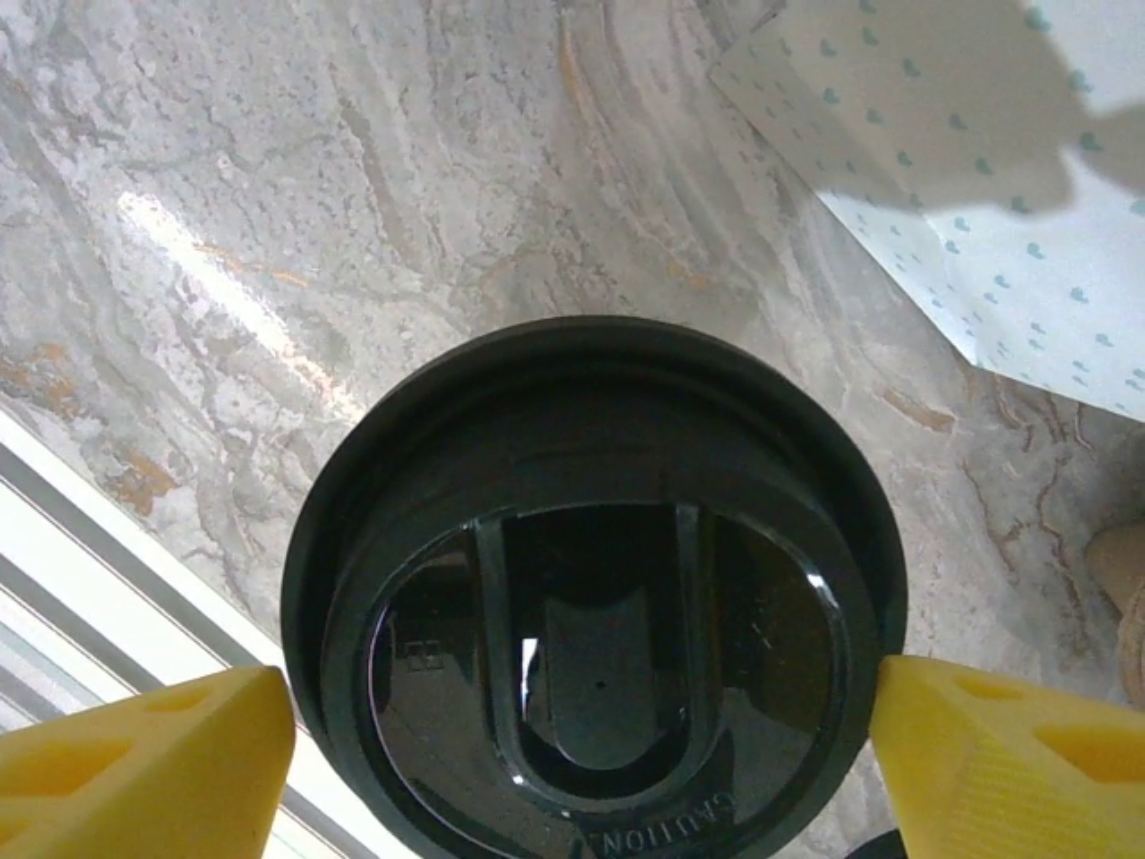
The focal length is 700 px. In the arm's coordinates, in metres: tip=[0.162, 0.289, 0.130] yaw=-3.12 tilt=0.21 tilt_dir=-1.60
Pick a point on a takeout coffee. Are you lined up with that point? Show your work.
Takeout coffee: pixel (600, 591)
Where the gripper would land: (582, 694)
Gap right in the picture ≈ 0.002 m
Gap up in the picture ≈ 0.018 m
Picture right, in the arm's axes = (cos(yaw), sin(yaw)) = (cos(-3.12), sin(-3.12)) = (-1.000, -0.022)
Picture up, in the arm's axes = (-sin(yaw), cos(yaw)) = (0.022, -1.000)
Move = gap right × picture right + gap up × picture up = 0.002 × (-1.000, -0.022) + 0.018 × (0.022, -1.000) = (-0.002, -0.018) m
Target = tip + move = (0.162, 0.289) + (-0.002, -0.018) = (0.160, 0.271) m
Distance to move = √((-0.002)² + (-0.018)²) = 0.018 m
Lined up (within 0.02 m)? 0.018 < 0.02, so yes
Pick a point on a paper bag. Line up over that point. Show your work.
Paper bag: pixel (931, 161)
Where the gripper would land: (582, 694)
Gap right in the picture ≈ 0.065 m
Gap up in the picture ≈ 0.073 m
Picture right, in the arm's axes = (cos(yaw), sin(yaw)) = (cos(-3.12), sin(-3.12)) = (-1.000, -0.022)
Picture up, in the arm's axes = (-sin(yaw), cos(yaw)) = (0.022, -1.000)
Move = gap right × picture right + gap up × picture up = 0.065 × (-1.000, -0.022) + 0.073 × (0.022, -1.000) = (-0.063, -0.074) m
Target = tip + move = (0.162, 0.289) + (-0.063, -0.074) = (0.099, 0.215) m
Distance to move = √((-0.063)² + (-0.074)²) = 0.097 m
Lined up already (within 0.02 m)? 0.097 ≥ 0.02, so no
